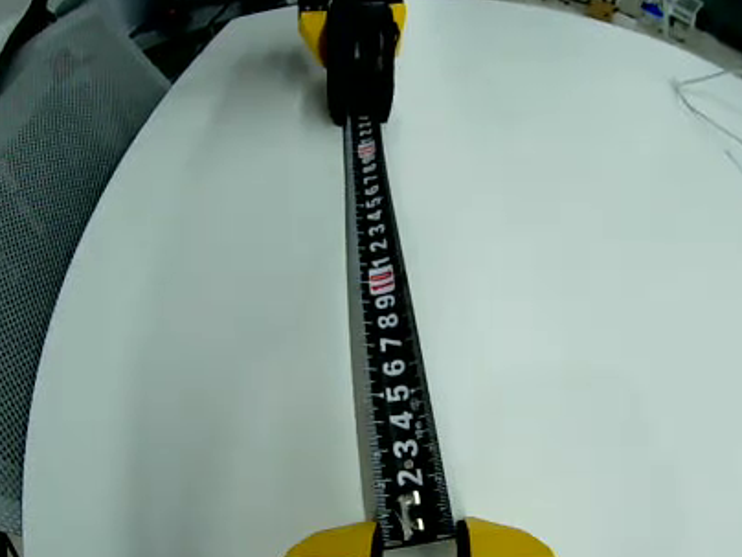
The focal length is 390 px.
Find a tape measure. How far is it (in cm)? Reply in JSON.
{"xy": [412, 511], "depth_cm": 11.5}
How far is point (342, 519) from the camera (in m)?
0.123
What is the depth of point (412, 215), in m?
0.188
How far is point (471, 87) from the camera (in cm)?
25.7
